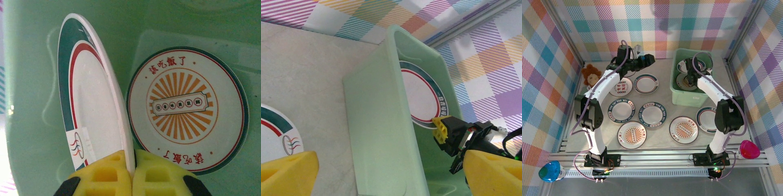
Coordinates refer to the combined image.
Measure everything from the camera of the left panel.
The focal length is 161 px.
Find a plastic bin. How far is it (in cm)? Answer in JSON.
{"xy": [29, 49], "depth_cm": 18.4}
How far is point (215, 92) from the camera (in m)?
0.19
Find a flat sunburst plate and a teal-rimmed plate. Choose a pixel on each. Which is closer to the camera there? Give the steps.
Flat sunburst plate: at (186, 108), depth ≈ 22.2 cm
Teal-rimmed plate: at (92, 102), depth ≈ 15.9 cm
Depths: 15.9 < 22.2
Closer: teal-rimmed plate
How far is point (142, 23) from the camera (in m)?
0.28
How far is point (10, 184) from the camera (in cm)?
33.4
